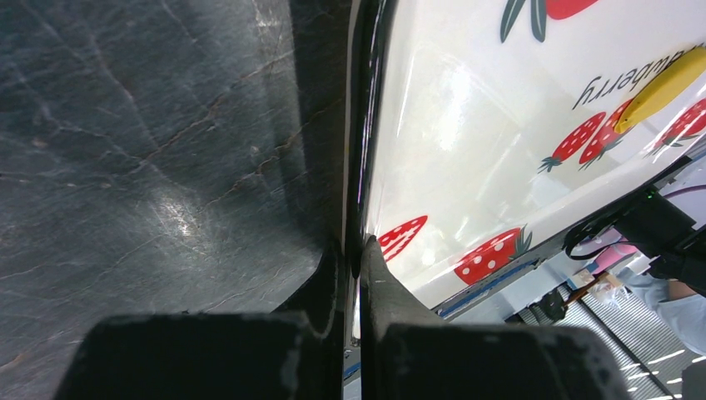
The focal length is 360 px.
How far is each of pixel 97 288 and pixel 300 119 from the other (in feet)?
0.239

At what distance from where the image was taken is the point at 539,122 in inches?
6.13

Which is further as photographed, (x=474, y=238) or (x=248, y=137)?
(x=474, y=238)

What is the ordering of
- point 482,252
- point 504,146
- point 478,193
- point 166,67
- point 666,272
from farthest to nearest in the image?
point 666,272 → point 482,252 → point 478,193 → point 504,146 → point 166,67

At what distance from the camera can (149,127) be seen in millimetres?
72

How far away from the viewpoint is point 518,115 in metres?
0.141

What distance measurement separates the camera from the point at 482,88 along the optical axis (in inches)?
4.56

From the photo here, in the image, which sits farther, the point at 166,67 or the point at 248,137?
the point at 248,137

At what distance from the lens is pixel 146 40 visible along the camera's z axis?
61 millimetres

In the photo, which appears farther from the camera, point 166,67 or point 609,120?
point 609,120

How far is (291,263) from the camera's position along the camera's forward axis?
0.466 ft

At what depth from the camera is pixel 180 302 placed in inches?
4.85

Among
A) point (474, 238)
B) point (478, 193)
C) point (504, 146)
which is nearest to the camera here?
point (504, 146)

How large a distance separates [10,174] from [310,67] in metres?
0.061

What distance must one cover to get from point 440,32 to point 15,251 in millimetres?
109

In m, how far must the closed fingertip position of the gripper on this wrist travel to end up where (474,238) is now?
0.113

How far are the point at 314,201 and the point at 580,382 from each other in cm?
9.7

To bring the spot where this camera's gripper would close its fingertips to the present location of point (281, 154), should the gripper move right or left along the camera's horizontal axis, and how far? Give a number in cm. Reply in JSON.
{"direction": "left", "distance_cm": 1.9}

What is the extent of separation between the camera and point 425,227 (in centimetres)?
17.8

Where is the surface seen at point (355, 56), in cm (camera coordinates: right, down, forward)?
(-0.1, -3.4, 8.5)

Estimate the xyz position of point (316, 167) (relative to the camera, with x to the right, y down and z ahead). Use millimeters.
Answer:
(-13, -10, 108)

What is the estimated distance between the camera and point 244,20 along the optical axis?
0.067m

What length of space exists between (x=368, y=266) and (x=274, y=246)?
0.037 m

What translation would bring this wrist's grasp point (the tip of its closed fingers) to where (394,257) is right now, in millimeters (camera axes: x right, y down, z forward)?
(20, 11, 36)

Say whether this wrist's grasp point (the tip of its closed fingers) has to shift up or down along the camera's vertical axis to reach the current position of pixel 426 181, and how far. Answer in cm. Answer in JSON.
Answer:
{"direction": "up", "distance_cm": 2.6}

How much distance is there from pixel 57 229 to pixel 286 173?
54 mm

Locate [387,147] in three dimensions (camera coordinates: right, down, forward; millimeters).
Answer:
(9, -17, 114)
